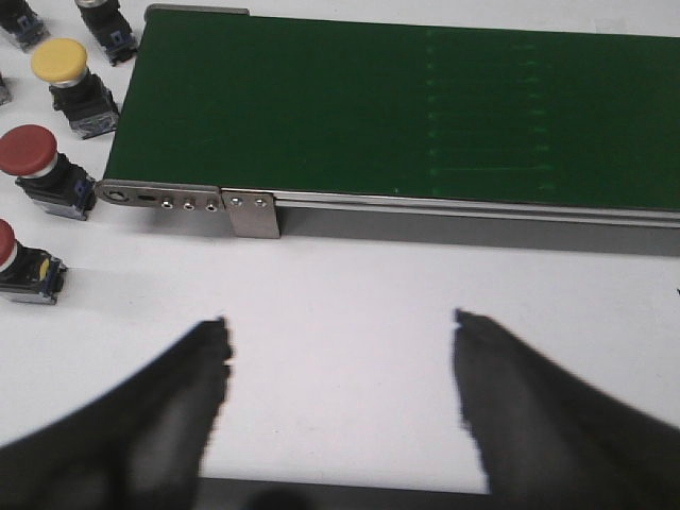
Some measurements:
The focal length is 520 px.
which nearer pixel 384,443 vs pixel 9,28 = pixel 384,443
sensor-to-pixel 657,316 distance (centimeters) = 38
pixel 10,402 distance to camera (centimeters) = 34
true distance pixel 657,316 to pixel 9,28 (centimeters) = 56
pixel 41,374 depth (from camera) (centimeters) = 35
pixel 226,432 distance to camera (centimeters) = 34
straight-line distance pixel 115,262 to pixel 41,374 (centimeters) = 9
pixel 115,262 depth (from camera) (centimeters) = 39
